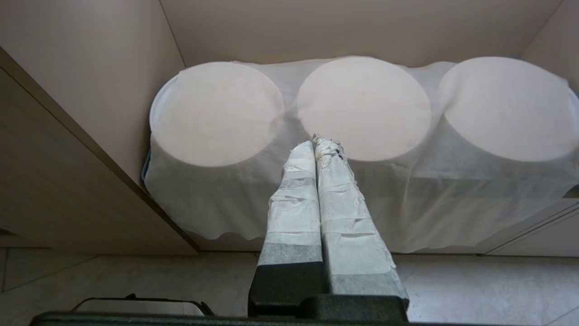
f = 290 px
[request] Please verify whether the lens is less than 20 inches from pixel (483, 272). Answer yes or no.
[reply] No
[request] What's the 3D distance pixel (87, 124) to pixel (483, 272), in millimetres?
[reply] 988 millimetres
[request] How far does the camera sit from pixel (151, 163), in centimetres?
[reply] 47.8 centimetres
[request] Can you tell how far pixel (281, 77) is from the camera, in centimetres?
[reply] 56.6 centimetres
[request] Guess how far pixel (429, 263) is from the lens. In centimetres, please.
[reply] 83.0 centimetres
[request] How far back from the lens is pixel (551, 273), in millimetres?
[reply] 809 millimetres
